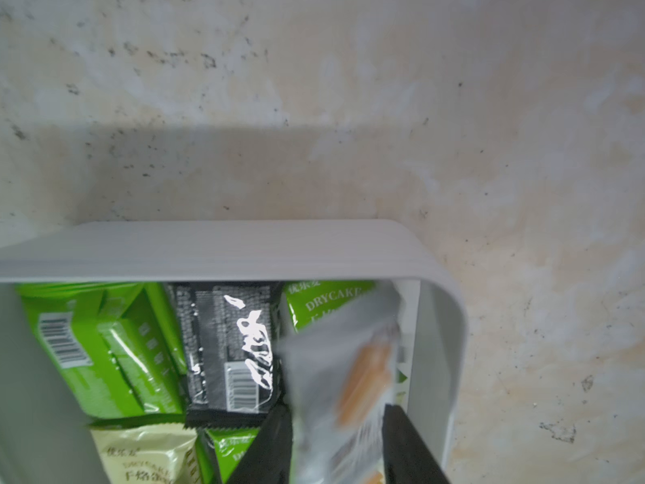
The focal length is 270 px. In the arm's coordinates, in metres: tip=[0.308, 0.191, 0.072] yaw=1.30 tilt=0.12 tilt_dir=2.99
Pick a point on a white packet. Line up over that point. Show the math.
White packet: pixel (345, 412)
Where the gripper would land: (342, 312)
Gap right in the image: about 0.002 m
Gap up in the image: about -0.017 m
Image right, in the arm's axes = (cos(yaw), sin(yaw)) = (cos(1.30), sin(1.30)) = (0.267, 0.964)
Image up, in the arm's axes = (-sin(yaw), cos(yaw)) = (-0.964, 0.267)
Move = gap right * image right + gap up * image up = 0.002 * (0.267, 0.964) + (-0.017) * (-0.964, 0.267) = (0.017, -0.003) m
Goal = tip + move = (0.308, 0.191) + (0.017, -0.003) = (0.325, 0.188) m
Length of the move = sqrt(0.017^2 + (-0.003)^2) = 0.017 m
Lined up already (within 0.02 m)? 0.017 < 0.02, so yes
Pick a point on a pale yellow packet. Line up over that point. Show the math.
Pale yellow packet: pixel (148, 452)
Where the gripper would land: (342, 312)
Gap right in the image: about -0.097 m
Gap up in the image: about -0.057 m
Image right, in the arm's axes = (cos(yaw), sin(yaw)) = (cos(1.30), sin(1.30)) = (0.267, 0.964)
Image up, in the arm's axes = (-sin(yaw), cos(yaw)) = (-0.964, 0.267)
Move = gap right * image right + gap up * image up = -0.097 * (0.267, 0.964) + (-0.057) * (-0.964, 0.267) = (0.029, -0.109) m
Goal = tip + move = (0.308, 0.191) + (0.029, -0.109) = (0.337, 0.082) m
Length of the move = sqrt(0.029^2 + (-0.109)^2) = 0.113 m
Lined up already (within 0.02 m)? 0.113 >= 0.02, so no
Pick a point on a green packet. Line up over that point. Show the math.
Green packet: pixel (95, 323)
Where the gripper would land: (342, 312)
Gap right in the image: about -0.104 m
Gap up in the image: about 0.014 m (as if seen from straight overhead; perspective puts the point's pixel below the landing spot)
Image right, in the arm's axes = (cos(yaw), sin(yaw)) = (cos(1.30), sin(1.30)) = (0.267, 0.964)
Image up, in the arm's axes = (-sin(yaw), cos(yaw)) = (-0.964, 0.267)
Move = gap right * image right + gap up * image up = -0.104 * (0.267, 0.964) + 0.014 * (-0.964, 0.267) = (-0.041, -0.097) m
Goal = tip + move = (0.308, 0.191) + (-0.041, -0.097) = (0.267, 0.094) m
Length of the move = sqrt((-0.041)^2 + (-0.097)^2) = 0.105 m
Lined up already (within 0.02 m)? 0.105 >= 0.02, so no
